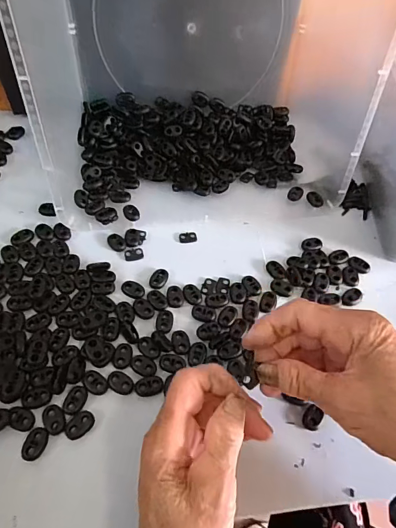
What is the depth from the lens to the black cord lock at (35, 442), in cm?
27.6
